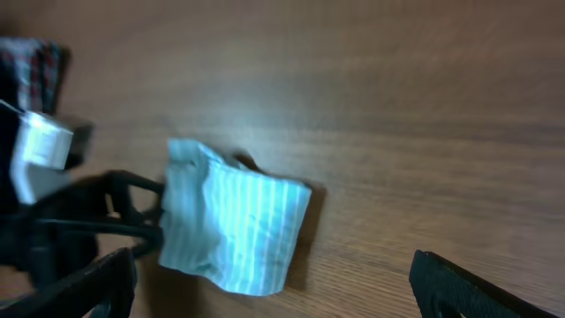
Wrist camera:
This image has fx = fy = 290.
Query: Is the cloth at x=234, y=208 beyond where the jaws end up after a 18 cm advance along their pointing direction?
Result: Nope.
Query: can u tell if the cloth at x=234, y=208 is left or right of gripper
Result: left
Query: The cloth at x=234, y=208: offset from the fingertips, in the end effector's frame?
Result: 4.1 cm to the left, 7.5 cm down, 14.1 cm forward.
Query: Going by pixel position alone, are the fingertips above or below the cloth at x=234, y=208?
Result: Below.
